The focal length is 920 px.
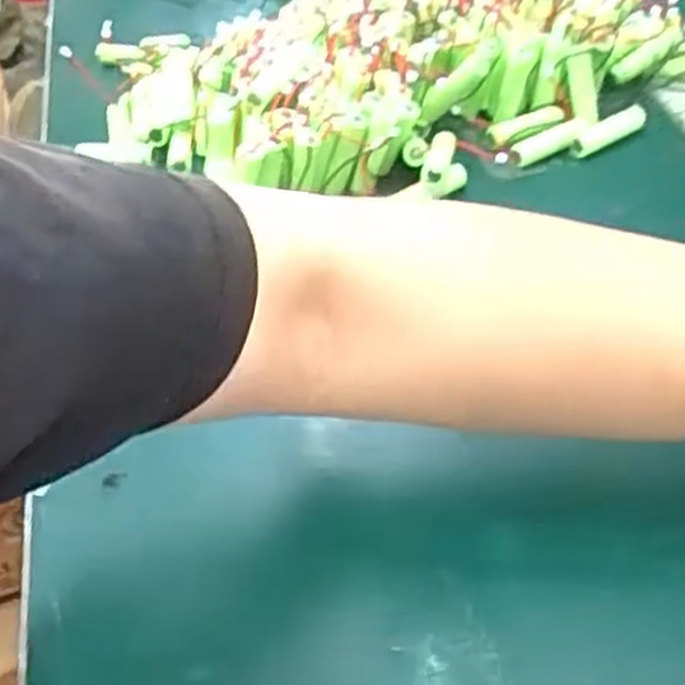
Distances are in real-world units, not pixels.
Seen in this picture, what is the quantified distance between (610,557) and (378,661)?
103 millimetres

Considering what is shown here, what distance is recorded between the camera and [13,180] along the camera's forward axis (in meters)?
0.239

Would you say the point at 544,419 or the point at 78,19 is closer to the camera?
the point at 544,419

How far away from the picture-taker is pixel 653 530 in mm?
366

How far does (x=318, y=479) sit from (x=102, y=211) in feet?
0.616

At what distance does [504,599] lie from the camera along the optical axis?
34.7 centimetres

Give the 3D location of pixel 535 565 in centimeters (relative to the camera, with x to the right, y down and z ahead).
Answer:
(7.7, 8.9, 35.8)

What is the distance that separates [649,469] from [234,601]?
0.605ft

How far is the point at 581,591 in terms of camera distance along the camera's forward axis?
34.8 centimetres

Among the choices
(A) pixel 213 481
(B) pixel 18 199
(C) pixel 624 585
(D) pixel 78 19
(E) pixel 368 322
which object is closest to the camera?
(B) pixel 18 199

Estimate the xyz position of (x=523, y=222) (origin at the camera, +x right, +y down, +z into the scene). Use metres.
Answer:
(0.064, -0.042, 0.326)

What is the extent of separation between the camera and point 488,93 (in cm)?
58.6

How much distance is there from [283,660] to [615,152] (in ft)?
1.273

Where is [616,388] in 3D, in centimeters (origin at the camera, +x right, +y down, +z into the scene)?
(9.6, 1.6, 31.8)

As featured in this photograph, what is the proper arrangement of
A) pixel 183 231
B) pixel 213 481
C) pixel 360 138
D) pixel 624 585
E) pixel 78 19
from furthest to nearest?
pixel 78 19, pixel 360 138, pixel 213 481, pixel 624 585, pixel 183 231

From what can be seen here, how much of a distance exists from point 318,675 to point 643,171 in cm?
39.2

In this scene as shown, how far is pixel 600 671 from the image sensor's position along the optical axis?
1.050 feet

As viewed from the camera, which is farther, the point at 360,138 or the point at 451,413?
the point at 360,138

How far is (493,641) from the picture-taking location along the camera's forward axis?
332mm

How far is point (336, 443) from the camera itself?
420 millimetres

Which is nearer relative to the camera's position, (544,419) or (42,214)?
(42,214)

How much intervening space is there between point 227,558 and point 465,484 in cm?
10.6

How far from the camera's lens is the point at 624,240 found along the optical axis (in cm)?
32.5
